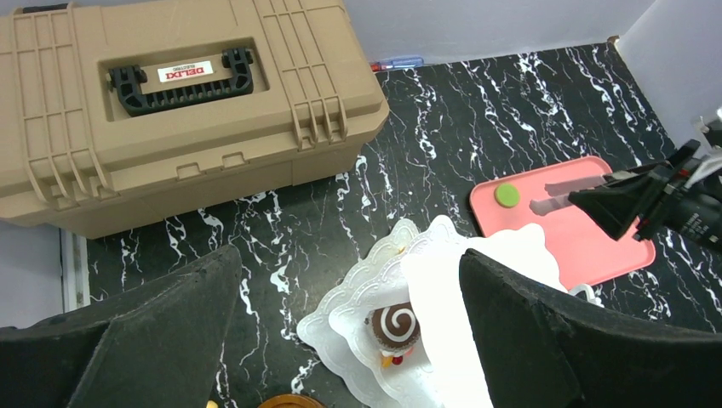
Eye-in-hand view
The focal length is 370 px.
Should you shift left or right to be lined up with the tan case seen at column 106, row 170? left
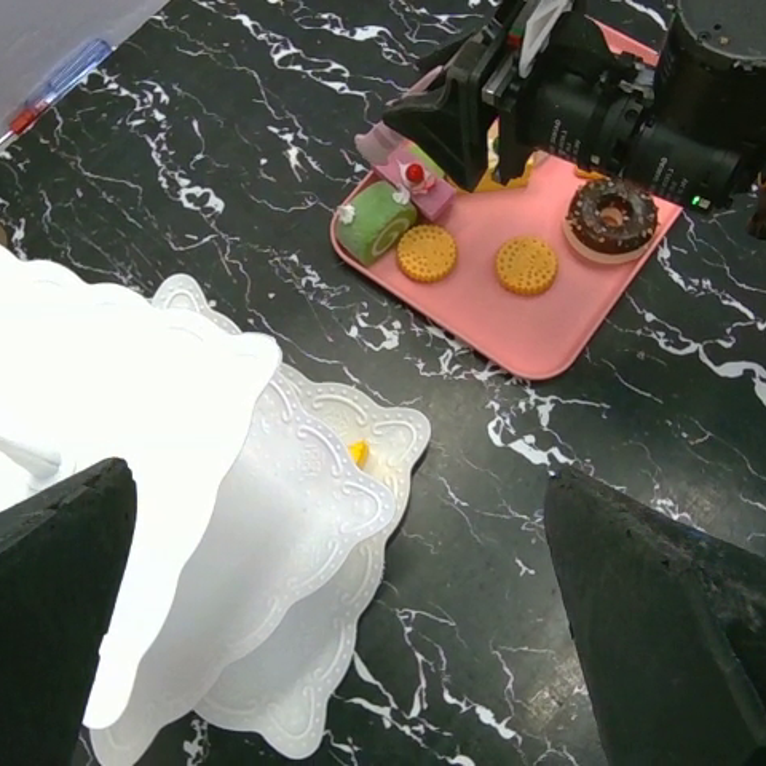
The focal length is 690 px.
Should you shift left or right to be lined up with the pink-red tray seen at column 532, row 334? right
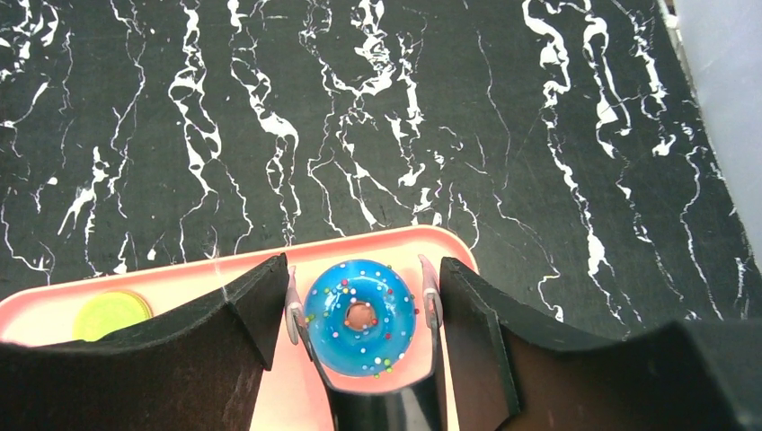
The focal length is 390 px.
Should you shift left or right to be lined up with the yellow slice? left
